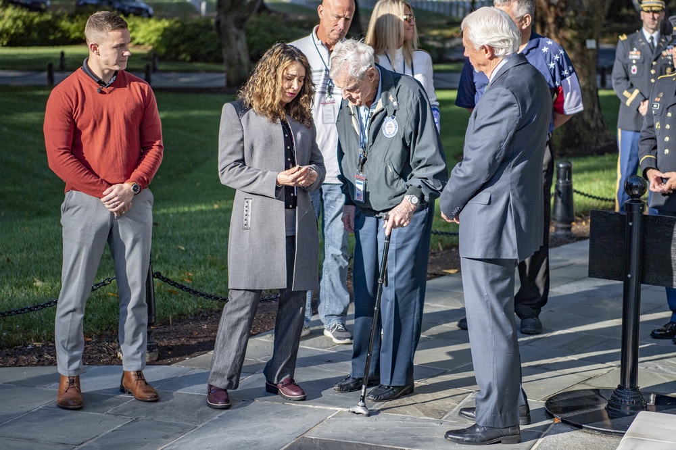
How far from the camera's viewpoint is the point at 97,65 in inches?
184

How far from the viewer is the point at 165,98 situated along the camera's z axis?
23203mm

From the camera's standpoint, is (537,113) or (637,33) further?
(637,33)

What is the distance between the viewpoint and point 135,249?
15.7 ft

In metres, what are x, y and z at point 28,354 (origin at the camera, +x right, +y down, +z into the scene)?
(-2.23, 0.93, 5.89)

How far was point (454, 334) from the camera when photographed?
628 cm

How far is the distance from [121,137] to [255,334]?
7.20 feet

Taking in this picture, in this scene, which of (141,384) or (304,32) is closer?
(141,384)

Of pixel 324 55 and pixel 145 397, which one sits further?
pixel 324 55

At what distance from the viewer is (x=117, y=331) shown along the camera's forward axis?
251 inches

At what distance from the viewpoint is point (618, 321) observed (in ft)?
21.5

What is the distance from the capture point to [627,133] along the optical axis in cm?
903

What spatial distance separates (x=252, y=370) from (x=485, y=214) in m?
2.16

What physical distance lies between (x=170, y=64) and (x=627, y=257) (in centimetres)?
3180

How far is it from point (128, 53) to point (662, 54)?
4.71 meters

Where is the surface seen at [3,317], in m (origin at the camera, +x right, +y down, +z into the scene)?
(-2.63, 0.73, 6.43)

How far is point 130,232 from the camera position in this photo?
4766mm

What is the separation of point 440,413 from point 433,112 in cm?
210

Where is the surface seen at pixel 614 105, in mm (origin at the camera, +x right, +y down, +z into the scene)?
(7756, -3370, 22953)

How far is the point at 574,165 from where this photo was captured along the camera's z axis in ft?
47.9

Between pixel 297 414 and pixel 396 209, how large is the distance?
1.29 metres

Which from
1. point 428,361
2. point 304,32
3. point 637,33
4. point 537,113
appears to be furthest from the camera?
point 304,32

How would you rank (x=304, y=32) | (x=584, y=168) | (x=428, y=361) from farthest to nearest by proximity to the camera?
1. (x=304, y=32)
2. (x=584, y=168)
3. (x=428, y=361)
